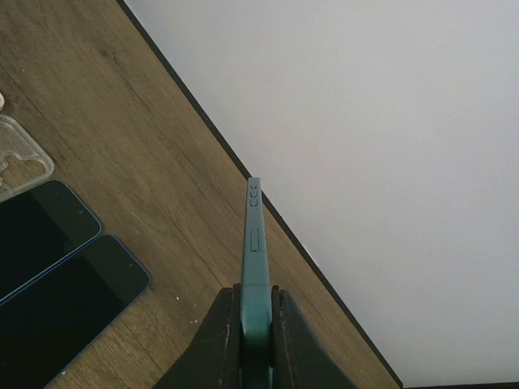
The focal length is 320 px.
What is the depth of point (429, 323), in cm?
52.3
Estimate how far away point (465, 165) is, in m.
0.404
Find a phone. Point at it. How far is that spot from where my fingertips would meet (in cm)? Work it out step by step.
Where the fingertips would meet: pixel (263, 308), depth ≈ 9.5 cm
Phone: pixel (53, 318), depth ≈ 26.0 cm
Forward = object depth - fingertip depth = 26.0 - 9.5 = 16.5 cm
Right of the fingertips ≈ -17.2 cm
Down from the fingertips ≈ 6.8 cm
Distance = sqrt(forward^2 + right^2 + down^2) = sqrt(16.5^2 + (-17.2)^2 + 6.8^2) = 24.8 cm
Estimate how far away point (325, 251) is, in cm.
56.3
